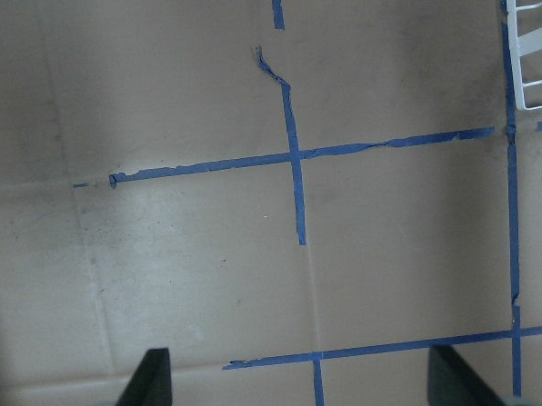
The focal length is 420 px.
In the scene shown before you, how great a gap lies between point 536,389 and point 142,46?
60.9 cm

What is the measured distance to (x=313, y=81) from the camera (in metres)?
0.452

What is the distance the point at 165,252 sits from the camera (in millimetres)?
481

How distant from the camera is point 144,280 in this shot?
0.487m

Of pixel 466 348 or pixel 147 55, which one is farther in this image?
pixel 466 348

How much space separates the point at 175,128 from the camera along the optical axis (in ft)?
1.507

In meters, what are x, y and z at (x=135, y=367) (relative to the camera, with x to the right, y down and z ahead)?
(-0.162, 0.198, 0.505)

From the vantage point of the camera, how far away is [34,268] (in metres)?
0.484

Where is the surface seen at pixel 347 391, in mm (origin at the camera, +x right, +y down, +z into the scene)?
(93, 229, 510)

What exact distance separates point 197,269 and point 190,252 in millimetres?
21

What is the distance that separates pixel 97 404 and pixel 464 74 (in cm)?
57.2

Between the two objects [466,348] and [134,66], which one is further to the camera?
[466,348]

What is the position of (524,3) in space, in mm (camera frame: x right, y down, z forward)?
(266, -210, 438)

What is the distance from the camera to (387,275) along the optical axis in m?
0.486

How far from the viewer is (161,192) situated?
0.470 metres

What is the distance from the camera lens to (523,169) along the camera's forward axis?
46.7 cm

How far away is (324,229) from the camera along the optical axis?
1.567 feet

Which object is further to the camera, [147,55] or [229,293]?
[229,293]

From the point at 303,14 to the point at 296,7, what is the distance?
0.011 m

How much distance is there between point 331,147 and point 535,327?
32.4 centimetres

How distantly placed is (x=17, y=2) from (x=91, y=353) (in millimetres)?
401
